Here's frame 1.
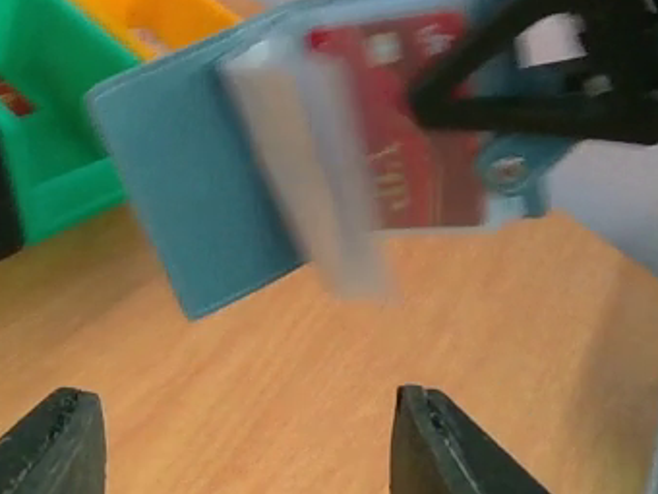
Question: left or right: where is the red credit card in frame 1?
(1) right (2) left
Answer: 1

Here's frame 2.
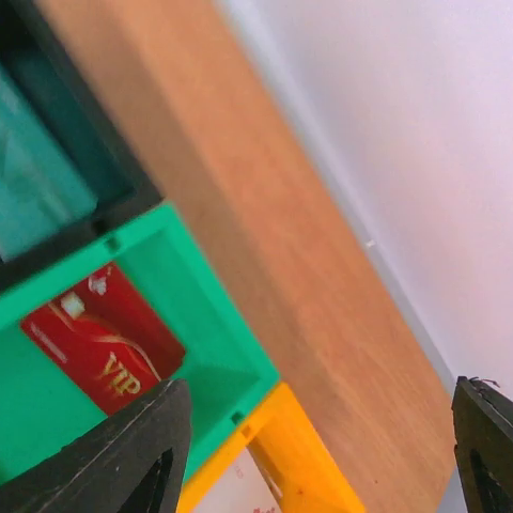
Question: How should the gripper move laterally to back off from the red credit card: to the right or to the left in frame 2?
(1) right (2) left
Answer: 1

